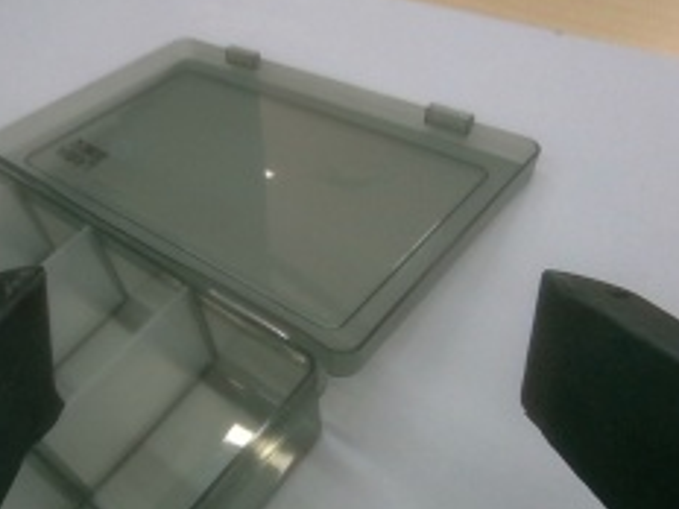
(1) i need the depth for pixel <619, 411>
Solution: Depth: 3.4 inches.
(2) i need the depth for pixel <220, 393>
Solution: Depth: 8.3 inches.
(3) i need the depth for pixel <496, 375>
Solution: Depth: 8.4 inches.
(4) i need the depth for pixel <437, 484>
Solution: Depth: 7.5 inches.
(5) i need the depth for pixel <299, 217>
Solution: Depth: 10.3 inches.
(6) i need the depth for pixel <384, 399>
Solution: Depth: 8.2 inches.
